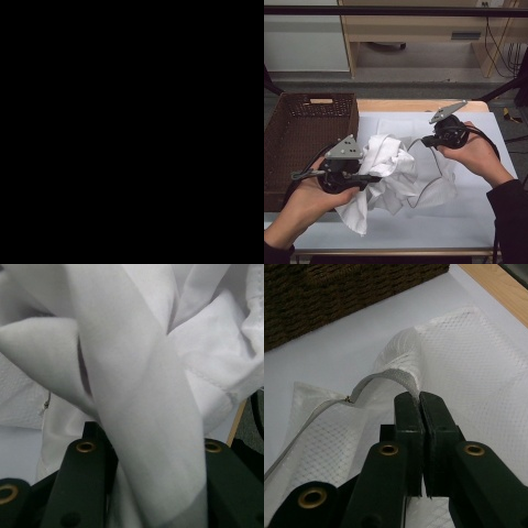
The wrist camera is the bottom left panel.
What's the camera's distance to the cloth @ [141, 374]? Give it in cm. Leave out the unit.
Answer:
6.2
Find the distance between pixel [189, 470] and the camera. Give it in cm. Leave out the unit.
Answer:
6.5
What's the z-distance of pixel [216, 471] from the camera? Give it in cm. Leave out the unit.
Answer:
7.0
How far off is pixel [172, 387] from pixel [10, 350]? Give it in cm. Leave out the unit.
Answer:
4.8
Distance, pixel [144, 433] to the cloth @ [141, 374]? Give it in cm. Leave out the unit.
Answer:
1.6
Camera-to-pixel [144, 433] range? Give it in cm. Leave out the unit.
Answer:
6.3
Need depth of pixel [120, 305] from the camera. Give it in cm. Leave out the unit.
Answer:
6.0
